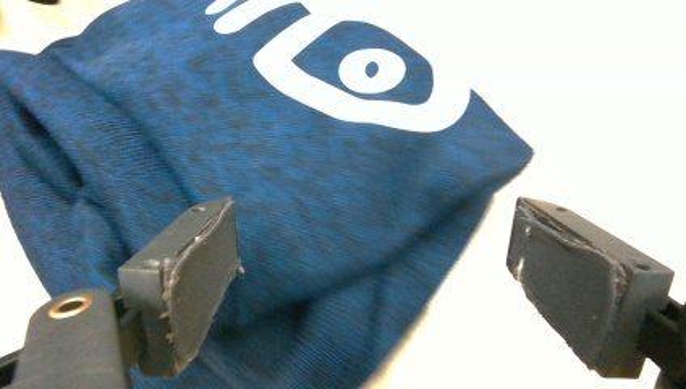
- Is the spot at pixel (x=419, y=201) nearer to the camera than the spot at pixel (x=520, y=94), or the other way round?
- the spot at pixel (x=419, y=201)
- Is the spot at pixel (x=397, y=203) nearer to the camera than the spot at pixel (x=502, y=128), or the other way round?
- the spot at pixel (x=397, y=203)
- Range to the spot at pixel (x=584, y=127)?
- 177mm
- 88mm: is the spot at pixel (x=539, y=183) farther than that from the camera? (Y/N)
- Y
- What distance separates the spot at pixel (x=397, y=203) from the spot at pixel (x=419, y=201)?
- 10mm
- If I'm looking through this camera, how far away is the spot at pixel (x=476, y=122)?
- 171mm
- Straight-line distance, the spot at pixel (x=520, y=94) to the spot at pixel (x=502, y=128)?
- 34mm
